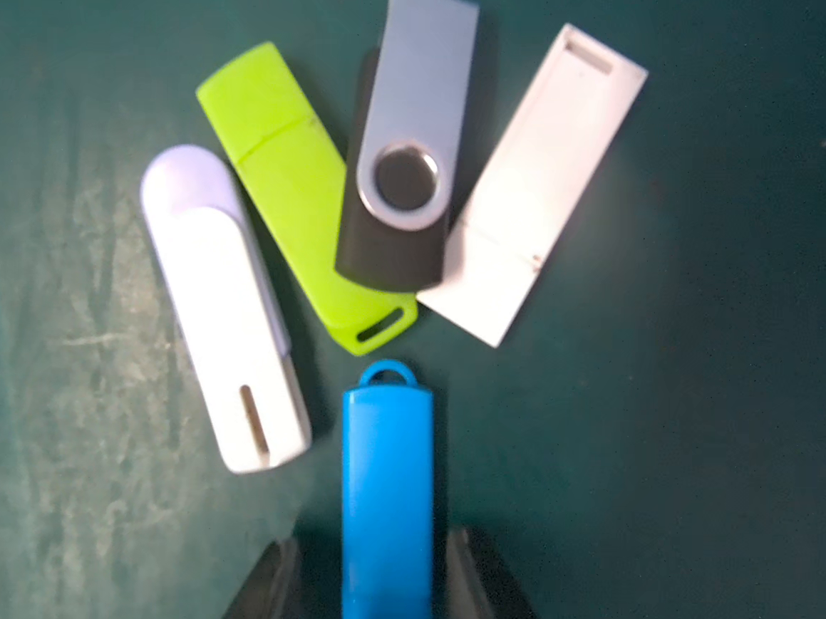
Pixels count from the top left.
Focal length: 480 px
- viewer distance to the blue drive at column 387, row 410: 3.5 inches
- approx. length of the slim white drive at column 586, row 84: 2.2 inches
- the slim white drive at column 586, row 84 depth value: 3.6 inches
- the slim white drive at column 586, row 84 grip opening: 0.7 inches
